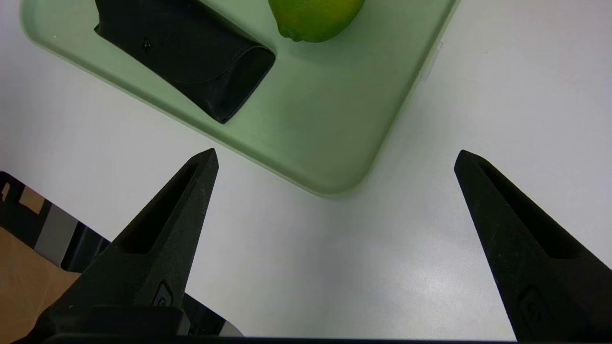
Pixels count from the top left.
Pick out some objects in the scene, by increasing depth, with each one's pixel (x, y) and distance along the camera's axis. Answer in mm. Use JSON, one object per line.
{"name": "green lime", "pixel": [313, 21], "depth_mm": 199}
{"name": "black leather glasses case", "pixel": [207, 58], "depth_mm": 231}
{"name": "green tray", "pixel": [321, 117], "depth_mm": 246}

